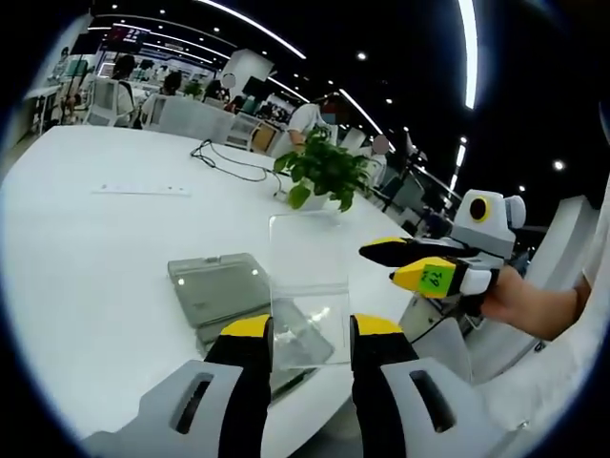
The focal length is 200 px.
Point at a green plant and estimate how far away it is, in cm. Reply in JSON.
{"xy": [322, 169], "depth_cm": 65.0}
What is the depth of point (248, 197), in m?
0.63
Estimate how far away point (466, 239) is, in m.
0.17
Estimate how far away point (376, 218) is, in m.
1.42
